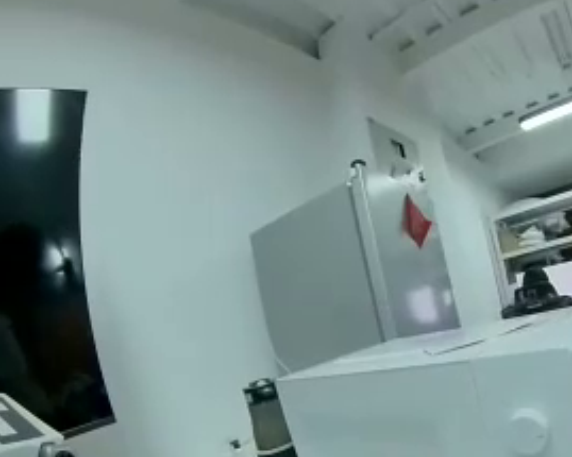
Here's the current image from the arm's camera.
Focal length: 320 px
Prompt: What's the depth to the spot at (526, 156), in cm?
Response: Roughly 313.0 cm.

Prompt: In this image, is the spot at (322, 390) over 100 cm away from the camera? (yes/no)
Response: No.

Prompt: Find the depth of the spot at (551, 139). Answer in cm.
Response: Roughly 288.3 cm.

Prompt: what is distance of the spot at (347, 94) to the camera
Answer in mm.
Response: Roughly 1902 mm.

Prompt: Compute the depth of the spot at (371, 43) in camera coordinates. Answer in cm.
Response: Roughly 220.6 cm.

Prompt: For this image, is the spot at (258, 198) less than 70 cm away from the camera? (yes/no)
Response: No.

